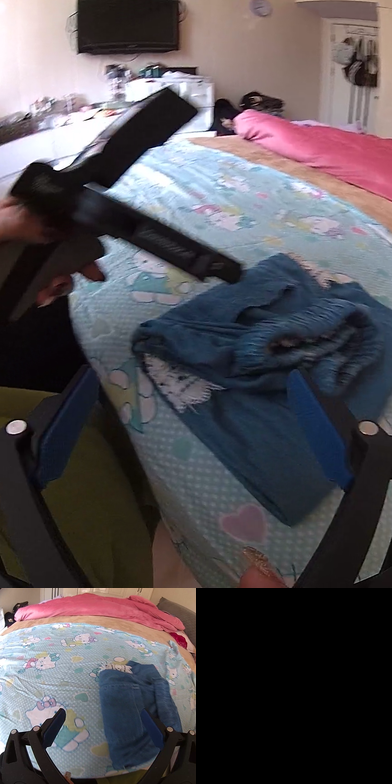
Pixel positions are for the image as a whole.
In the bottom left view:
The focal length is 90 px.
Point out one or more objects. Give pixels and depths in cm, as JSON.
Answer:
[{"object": "light-blue cartoon-cat bedsheet", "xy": [42, 681], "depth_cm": 19.8}, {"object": "pink duvet", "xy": [96, 606], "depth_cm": 50.0}, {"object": "folded blue denim pants", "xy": [129, 702], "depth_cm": 14.4}]

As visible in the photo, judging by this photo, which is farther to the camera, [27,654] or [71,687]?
[27,654]

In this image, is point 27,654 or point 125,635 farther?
point 125,635

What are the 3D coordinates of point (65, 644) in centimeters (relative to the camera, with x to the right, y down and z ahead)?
(-11.5, -14.4, 28.7)

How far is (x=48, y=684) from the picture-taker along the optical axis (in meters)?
0.196

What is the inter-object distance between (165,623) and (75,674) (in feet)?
3.618

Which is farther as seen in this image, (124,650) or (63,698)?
(124,650)

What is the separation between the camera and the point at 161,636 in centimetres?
55.0

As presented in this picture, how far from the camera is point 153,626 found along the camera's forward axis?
639mm

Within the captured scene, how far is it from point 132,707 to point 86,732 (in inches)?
3.54

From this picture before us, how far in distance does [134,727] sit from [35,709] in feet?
0.624

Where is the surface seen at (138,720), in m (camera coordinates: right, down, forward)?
(0.061, 0.052, 0.124)

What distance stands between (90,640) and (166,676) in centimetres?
29.5

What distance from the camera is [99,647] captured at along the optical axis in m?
0.293

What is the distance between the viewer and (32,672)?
0.683 feet

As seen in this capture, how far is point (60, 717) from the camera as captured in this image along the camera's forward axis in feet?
0.312

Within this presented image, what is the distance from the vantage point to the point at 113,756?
0.109 meters

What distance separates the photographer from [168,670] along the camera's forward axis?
25.3 cm
